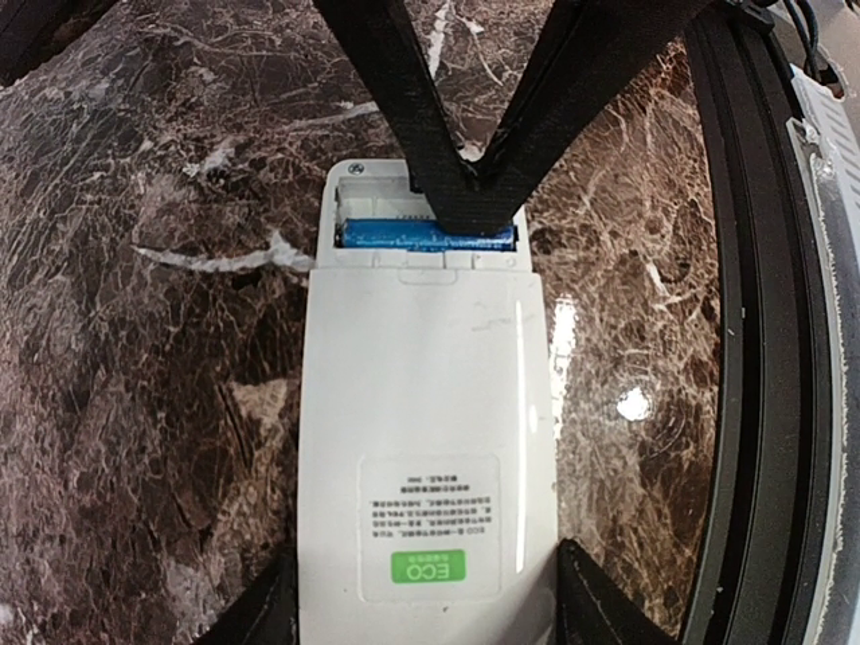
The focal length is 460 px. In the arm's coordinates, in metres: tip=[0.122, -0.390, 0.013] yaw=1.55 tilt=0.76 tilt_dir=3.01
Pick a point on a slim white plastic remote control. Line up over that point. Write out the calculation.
Slim white plastic remote control: at (423, 403)
Where the gripper would land: (429, 568)
Offset right in the picture ≈ -0.002 m
Offset up in the picture ≈ 0.036 m
Picture right, in the arm's axes = (cos(yaw), sin(yaw)) = (cos(1.55), sin(1.55)) = (0.021, 1.000)
Picture up, in the arm's axes = (-sin(yaw), cos(yaw)) = (-1.000, 0.021)
Move = offset right * picture right + offset up * picture up = -0.002 * (0.021, 1.000) + 0.036 * (-1.000, 0.021) = (-0.036, -0.001) m
Target = tip + move = (0.122, -0.390) + (-0.036, -0.001) = (0.086, -0.391) m
Length of the move = sqrt((-0.036)^2 + (-0.001)^2) = 0.036 m
Lined up already (within 0.02 m)? 0.036 >= 0.02, so no
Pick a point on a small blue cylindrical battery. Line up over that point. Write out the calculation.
Small blue cylindrical battery: at (423, 237)
Where the gripper would land: (429, 568)
Offset right in the picture ≈ -0.001 m
Offset up in the picture ≈ 0.076 m
Picture right, in the arm's axes = (cos(yaw), sin(yaw)) = (cos(1.55), sin(1.55)) = (0.021, 1.000)
Picture up, in the arm's axes = (-sin(yaw), cos(yaw)) = (-1.000, 0.021)
Move = offset right * picture right + offset up * picture up = -0.001 * (0.021, 1.000) + 0.076 * (-1.000, 0.021) = (-0.076, 0.001) m
Target = tip + move = (0.122, -0.390) + (-0.076, 0.001) = (0.046, -0.389) m
Length of the move = sqrt((-0.076)^2 + 0.001^2) = 0.076 m
Lined up already (within 0.02 m)? 0.076 >= 0.02, so no
